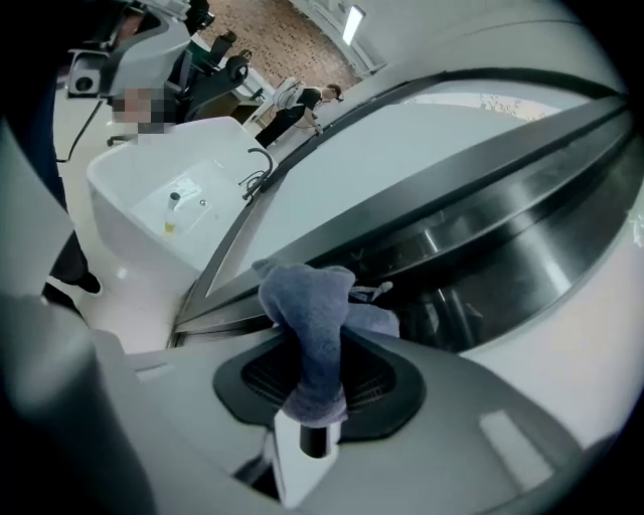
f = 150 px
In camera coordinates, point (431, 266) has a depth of 120 mm.
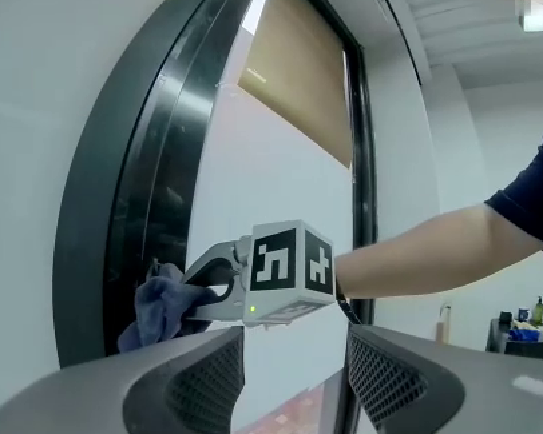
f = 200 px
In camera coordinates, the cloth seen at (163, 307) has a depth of 205 mm.
